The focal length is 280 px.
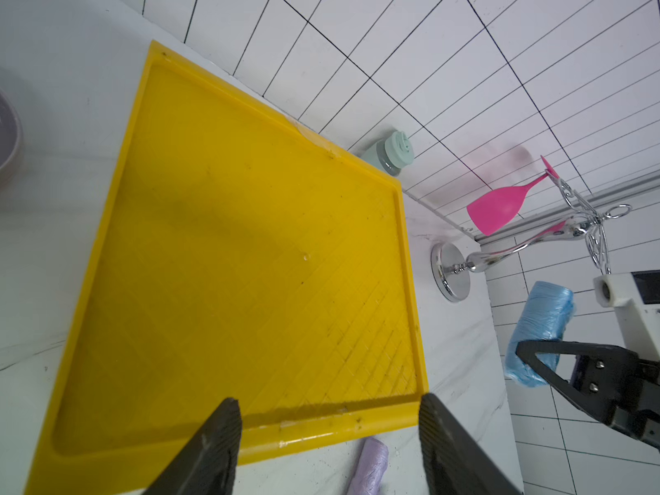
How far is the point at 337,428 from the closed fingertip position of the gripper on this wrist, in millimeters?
62

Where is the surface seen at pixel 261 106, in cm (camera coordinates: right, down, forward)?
(-4.3, -8.3, 17.4)

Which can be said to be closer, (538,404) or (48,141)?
(48,141)

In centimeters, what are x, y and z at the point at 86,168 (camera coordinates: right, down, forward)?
(-26.1, -7.9, 29.0)

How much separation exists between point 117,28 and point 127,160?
37.9 centimetres

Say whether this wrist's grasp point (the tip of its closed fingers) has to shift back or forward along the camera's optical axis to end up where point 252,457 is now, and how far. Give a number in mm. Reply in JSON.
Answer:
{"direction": "forward", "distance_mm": 22}

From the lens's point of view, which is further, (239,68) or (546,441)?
(546,441)

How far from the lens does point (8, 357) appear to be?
22.0 centimetres

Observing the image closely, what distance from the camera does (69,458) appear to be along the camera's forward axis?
0.083m

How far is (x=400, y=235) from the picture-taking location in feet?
0.772

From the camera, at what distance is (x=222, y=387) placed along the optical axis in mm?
118

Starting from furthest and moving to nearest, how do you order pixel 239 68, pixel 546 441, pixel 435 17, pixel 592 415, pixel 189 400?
pixel 546 441 → pixel 239 68 → pixel 435 17 → pixel 592 415 → pixel 189 400

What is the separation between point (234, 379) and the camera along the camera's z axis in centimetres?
12.2

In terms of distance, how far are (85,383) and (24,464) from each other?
0.229 m

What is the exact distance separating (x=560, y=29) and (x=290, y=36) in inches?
15.66

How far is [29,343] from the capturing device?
0.754 feet

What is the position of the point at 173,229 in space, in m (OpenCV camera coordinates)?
(-0.070, -0.007, 0.123)

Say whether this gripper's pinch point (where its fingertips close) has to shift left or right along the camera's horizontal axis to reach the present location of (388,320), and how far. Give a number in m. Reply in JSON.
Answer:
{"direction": "right", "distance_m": 0.044}

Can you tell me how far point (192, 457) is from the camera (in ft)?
0.221

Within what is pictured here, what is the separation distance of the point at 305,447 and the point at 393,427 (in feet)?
0.217

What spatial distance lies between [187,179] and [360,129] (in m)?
0.501

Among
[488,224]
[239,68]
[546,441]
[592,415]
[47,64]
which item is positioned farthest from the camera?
[546,441]

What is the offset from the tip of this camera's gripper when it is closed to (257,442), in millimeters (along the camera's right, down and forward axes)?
(-29, 27, 22)

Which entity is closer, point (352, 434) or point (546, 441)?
point (352, 434)

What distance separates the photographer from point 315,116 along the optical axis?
21.63 inches

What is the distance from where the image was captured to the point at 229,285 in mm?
133

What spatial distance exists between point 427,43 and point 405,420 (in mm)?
484
